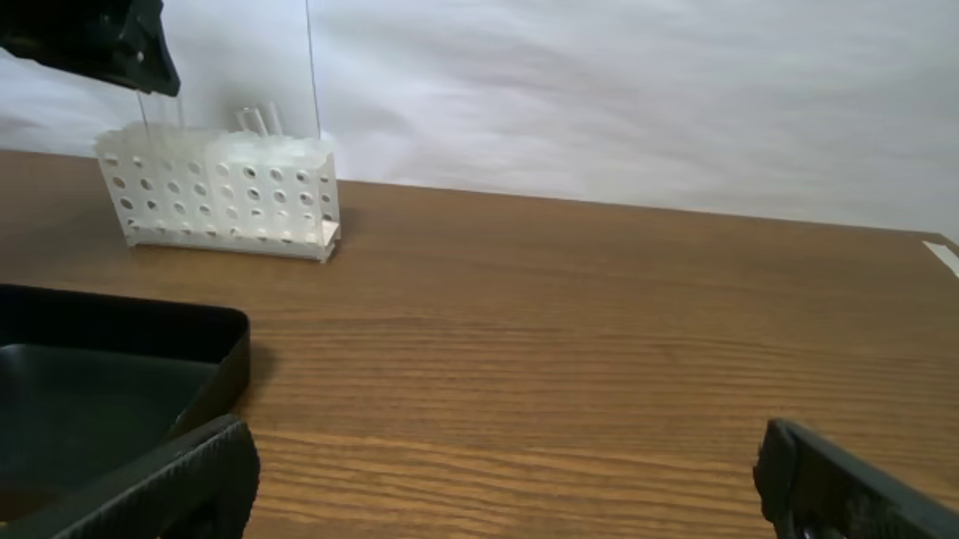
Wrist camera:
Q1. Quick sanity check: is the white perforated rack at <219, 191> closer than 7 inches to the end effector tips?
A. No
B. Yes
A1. A

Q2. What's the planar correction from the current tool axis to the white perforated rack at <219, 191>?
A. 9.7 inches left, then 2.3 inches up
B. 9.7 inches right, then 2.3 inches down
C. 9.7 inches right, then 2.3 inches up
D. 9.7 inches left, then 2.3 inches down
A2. D

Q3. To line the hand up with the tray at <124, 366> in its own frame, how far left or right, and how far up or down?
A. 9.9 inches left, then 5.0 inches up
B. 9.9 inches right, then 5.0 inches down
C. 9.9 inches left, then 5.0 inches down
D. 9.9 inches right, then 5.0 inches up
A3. C

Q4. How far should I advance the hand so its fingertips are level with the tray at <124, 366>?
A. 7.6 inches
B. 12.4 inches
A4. A

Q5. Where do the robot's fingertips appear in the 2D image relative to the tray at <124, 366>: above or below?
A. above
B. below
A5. B

